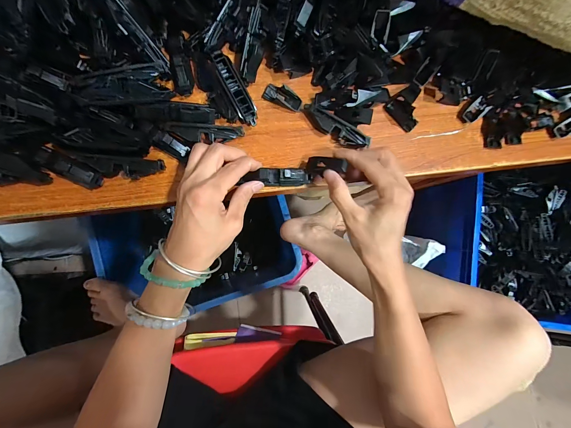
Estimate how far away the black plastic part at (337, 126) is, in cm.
28.0
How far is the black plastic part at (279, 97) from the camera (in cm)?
28.1
